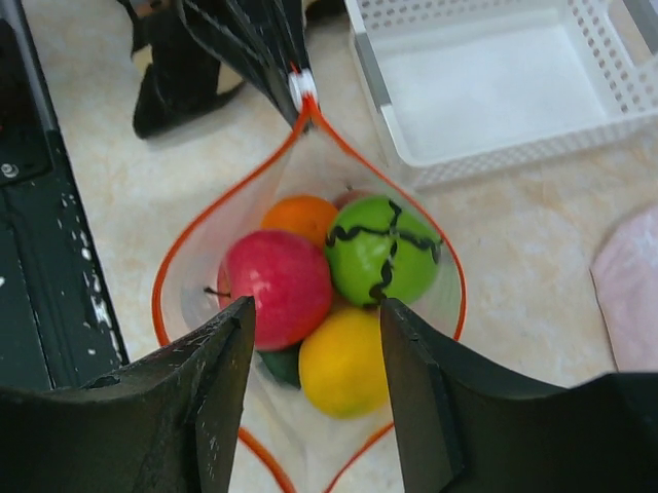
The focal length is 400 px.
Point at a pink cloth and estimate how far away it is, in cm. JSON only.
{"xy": [624, 269], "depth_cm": 38.6}
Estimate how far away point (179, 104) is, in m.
0.398
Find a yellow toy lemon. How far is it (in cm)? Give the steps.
Pixel: (341, 356)
Opposite edges: (334, 312), (348, 418)
Span in pixels = √((348 − 334)² + (418 − 312)²) = 107 px
True span ≈ 6.5 cm
Distance = focal length × true span ÷ span in pixels = 400 × 6.5 ÷ 107 = 24.3 cm
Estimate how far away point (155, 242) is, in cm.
39.8
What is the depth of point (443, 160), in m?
0.342
